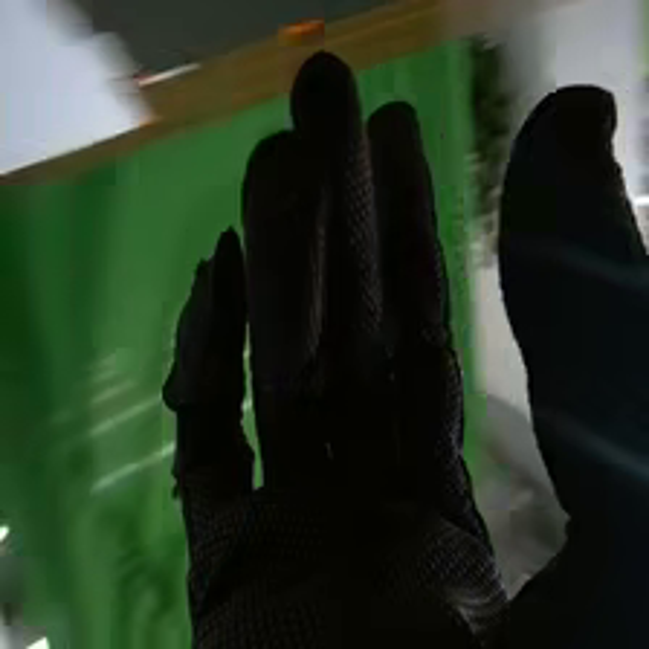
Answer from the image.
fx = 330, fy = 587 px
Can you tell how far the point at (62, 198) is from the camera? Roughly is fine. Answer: 107 cm
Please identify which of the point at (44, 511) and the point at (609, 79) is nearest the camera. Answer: the point at (44, 511)
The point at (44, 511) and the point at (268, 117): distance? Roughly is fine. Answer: 110 cm
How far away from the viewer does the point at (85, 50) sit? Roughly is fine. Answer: 19 cm
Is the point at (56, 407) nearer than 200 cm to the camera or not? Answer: yes
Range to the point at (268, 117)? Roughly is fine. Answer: 124 cm
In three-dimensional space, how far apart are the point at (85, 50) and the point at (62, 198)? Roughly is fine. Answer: 116 cm
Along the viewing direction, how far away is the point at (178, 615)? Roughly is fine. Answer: 131 cm
